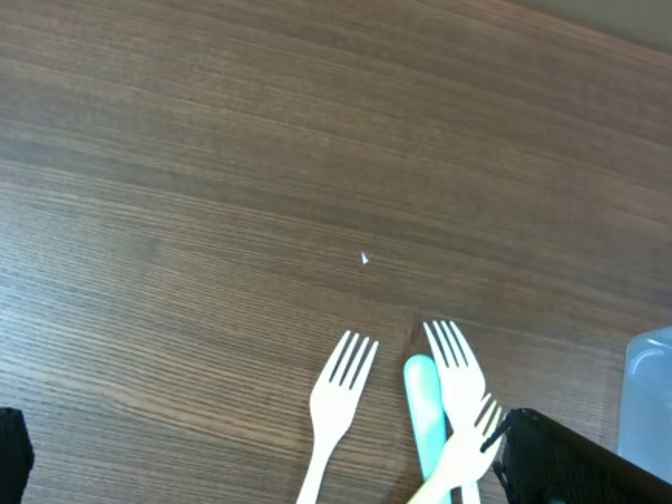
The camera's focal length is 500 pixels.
> Estimate the straight-line distance from the gripper tips to the white fork at (339,387). Give it in inches.
8.0
